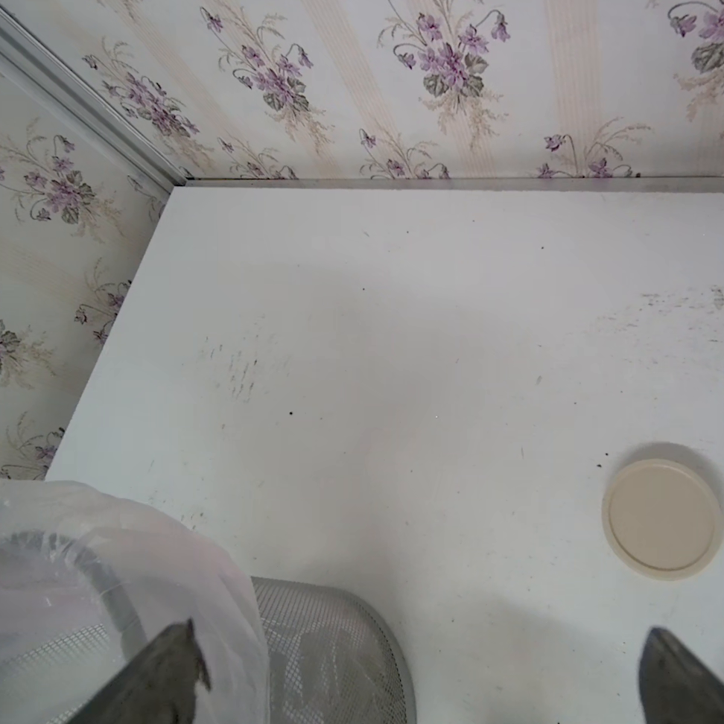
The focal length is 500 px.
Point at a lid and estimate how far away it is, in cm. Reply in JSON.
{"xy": [663, 518], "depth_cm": 37.3}
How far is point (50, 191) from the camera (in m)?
0.68
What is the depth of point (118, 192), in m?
0.75
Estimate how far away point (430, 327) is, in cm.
51.4
